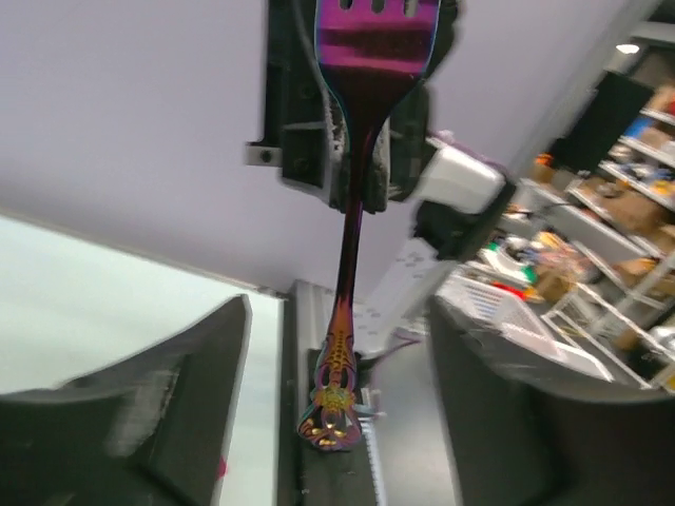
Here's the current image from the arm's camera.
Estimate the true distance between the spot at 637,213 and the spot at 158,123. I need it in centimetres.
468.8 cm

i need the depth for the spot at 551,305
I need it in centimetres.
399.1 cm

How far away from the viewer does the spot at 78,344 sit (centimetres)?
59.5 cm

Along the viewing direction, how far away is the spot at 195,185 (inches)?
31.6 in

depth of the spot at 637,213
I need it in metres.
4.071 m

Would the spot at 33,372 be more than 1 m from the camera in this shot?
Nope

